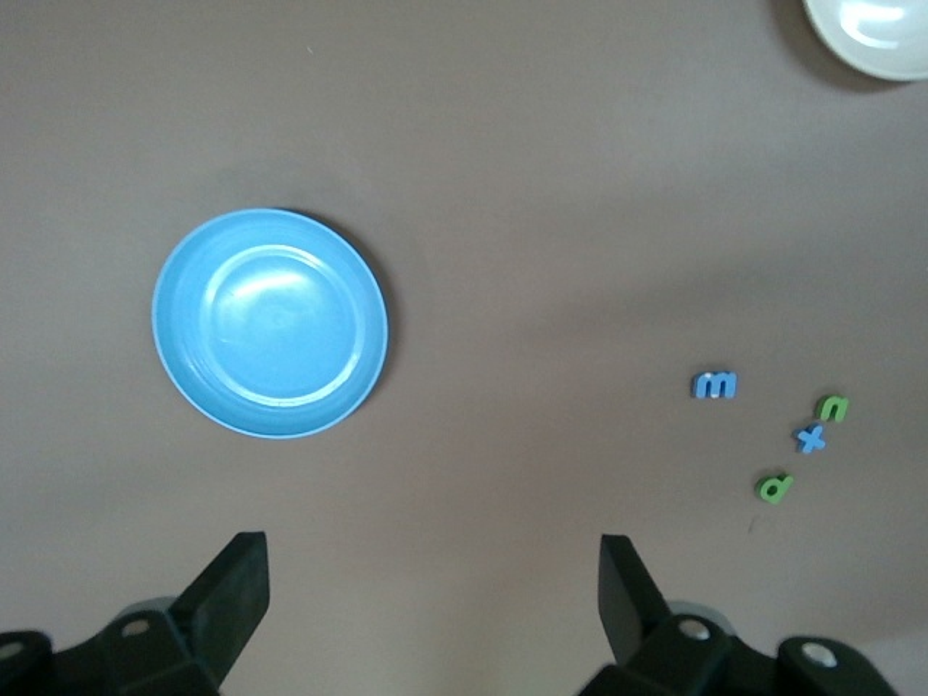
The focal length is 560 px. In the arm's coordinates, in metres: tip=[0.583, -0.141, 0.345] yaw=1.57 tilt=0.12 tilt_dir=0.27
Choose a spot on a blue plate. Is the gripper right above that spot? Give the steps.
Blue plate: at (268, 312)
Going straight down, the gripper lands at: (445, 345)
Offset right in the image ~ -0.155 m
Offset up in the image ~ 0.034 m
Image right, in the arm's axes = (cos(yaw), sin(yaw)) = (cos(1.57), sin(1.57)) = (0.001, 1.000)
Image up, in the arm's axes = (-sin(yaw), cos(yaw)) = (-1.000, 0.001)
Move = offset right * image right + offset up * image up = -0.155 * (0.001, 1.000) + 0.034 * (-1.000, 0.001) = (-0.034, -0.155) m
Target = tip + move = (0.583, -0.141) + (-0.034, -0.155) = (0.549, -0.296) m
Distance to move = sqrt((-0.034)**2 + (-0.155)**2) = 0.159 m
Lined up (within 0.02 m)? 0.159 >= 0.02, so no
